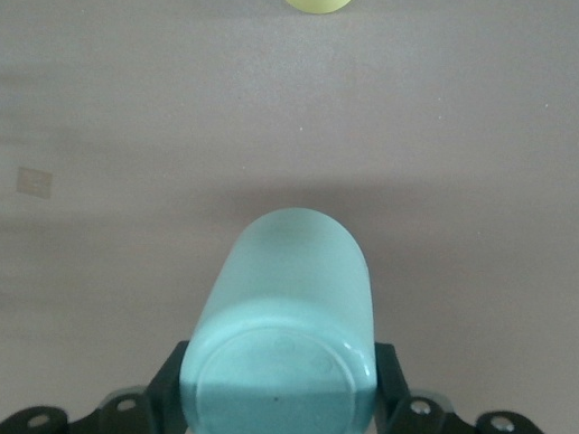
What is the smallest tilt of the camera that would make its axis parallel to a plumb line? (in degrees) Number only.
13
